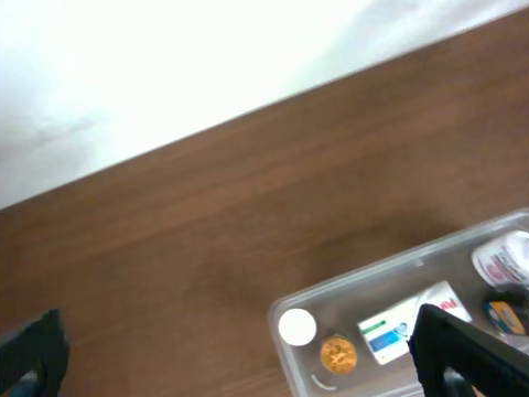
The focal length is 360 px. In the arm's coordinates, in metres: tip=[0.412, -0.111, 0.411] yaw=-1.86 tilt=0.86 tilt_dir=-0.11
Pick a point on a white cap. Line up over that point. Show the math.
White cap: pixel (298, 323)
Spot straight below the gripper: (300, 339)
Gap right in the image: about -0.001 m
Gap up in the image: about 0.015 m
Image right, in the arm's axes = (cos(yaw), sin(yaw)) = (cos(-1.86), sin(-1.86)) = (-0.285, -0.958)
Image up, in the arm's axes = (-sin(yaw), cos(yaw)) = (0.958, -0.285)
Move = gap right * image right + gap up * image up = -0.001 * (-0.285, -0.958) + 0.015 * (0.958, -0.285) = (0.015, -0.003) m
Goal = tip + move = (0.412, -0.111) + (0.015, -0.003) = (0.427, -0.114) m
Distance to move = sqrt(0.015^2 + (-0.003)^2) = 0.015 m
Lined up to begin with (within 0.02 m)? 0.015 < 0.02, so yes
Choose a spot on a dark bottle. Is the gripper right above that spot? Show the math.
Dark bottle: pixel (522, 312)
Spot straight below the gripper: (300, 339)
Gap right in the image: about 0.230 m
Gap up in the image: about 0.027 m
Image right, in the arm's axes = (cos(yaw), sin(yaw)) = (cos(-1.86), sin(-1.86)) = (-0.285, -0.958)
Image up, in the arm's axes = (-sin(yaw), cos(yaw)) = (0.958, -0.285)
Move = gap right * image right + gap up * image up = 0.230 * (-0.285, -0.958) + 0.027 * (0.958, -0.285) = (-0.040, -0.228) m
Goal = tip + move = (0.412, -0.111) + (-0.040, -0.228) = (0.372, -0.339) m
Distance to move = sqrt((-0.040)^2 + (-0.228)^2) = 0.231 m
Lined up (within 0.02 m)? 0.231 >= 0.02, so no
